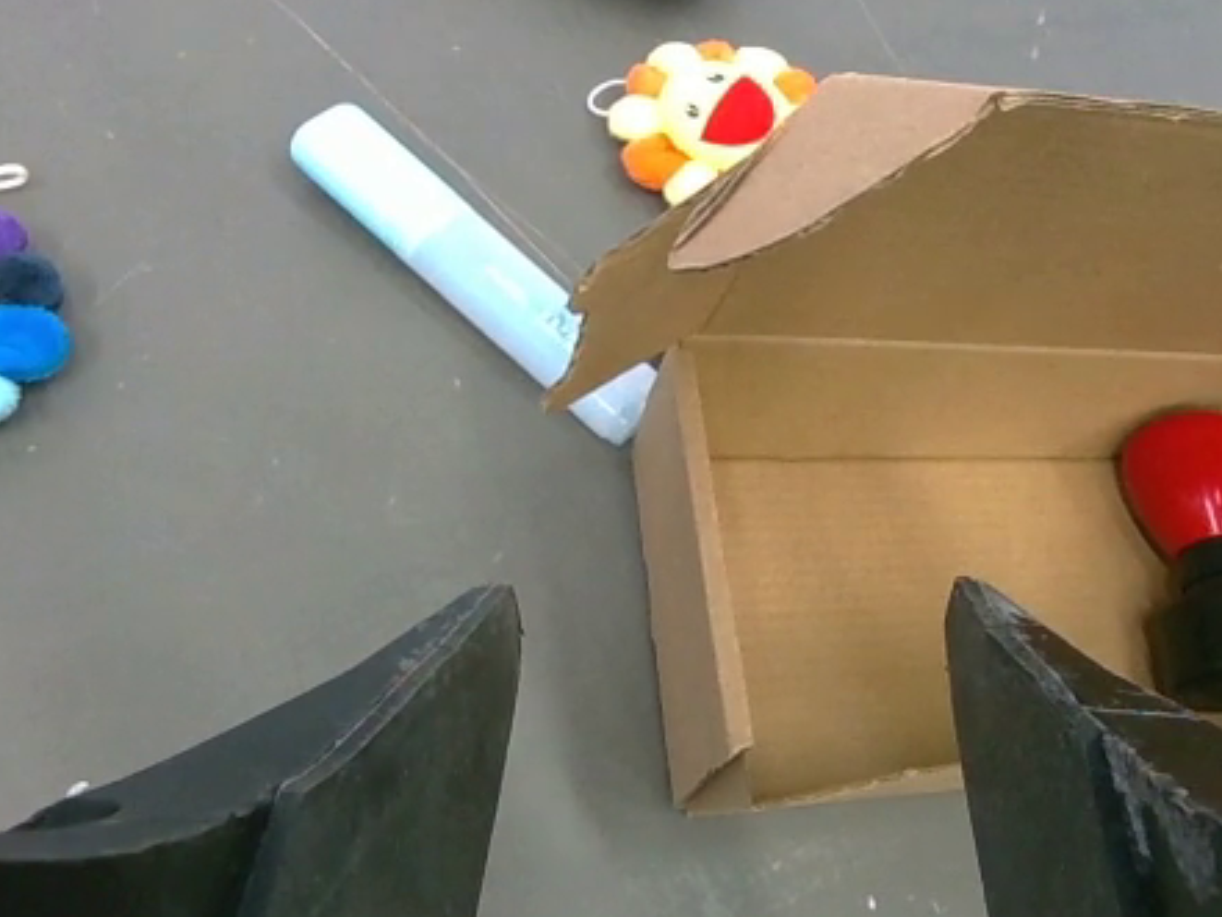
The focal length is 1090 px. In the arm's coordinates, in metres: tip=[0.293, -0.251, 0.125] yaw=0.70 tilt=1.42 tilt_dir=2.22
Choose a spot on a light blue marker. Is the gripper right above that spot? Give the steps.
Light blue marker: at (353, 159)
Spot straight below the gripper: (596, 801)
Error right in the picture ≈ -0.078 m
Error up in the picture ≈ 0.152 m
Picture right, in the arm's axes = (cos(yaw), sin(yaw)) = (cos(0.70), sin(0.70)) = (0.765, 0.644)
Picture up, in the arm's axes = (-sin(yaw), cos(yaw)) = (-0.644, 0.765)
Move = error right · picture right + error up · picture up = -0.078 · (0.765, 0.644) + 0.152 · (-0.644, 0.765) = (-0.158, 0.066) m
New position = tip + move = (0.293, -0.251) + (-0.158, 0.066) = (0.135, -0.185) m
Distance to move = √((-0.158)² + 0.066²) = 0.171 m
Lined up (within 0.02 m)? 0.171 ≥ 0.02, so no
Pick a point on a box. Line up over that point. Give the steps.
Box: at (918, 317)
Spot straight below the gripper: (596, 801)
Error right in the picture ≈ 0.053 m
Error up in the picture ≈ 0.090 m
Picture right, in the arm's axes = (cos(yaw), sin(yaw)) = (cos(0.70), sin(0.70)) = (0.765, 0.644)
Picture up, in the arm's axes = (-sin(yaw), cos(yaw)) = (-0.644, 0.765)
Move = error right · picture right + error up · picture up = 0.053 · (0.765, 0.644) + 0.090 · (-0.644, 0.765) = (-0.017, 0.103) m
New position = tip + move = (0.293, -0.251) + (-0.017, 0.103) = (0.276, -0.148) m
Distance to move = √((-0.017)² + 0.103²) = 0.104 m
Lined up to begin with (within 0.02 m)? 0.104 ≥ 0.02, so no
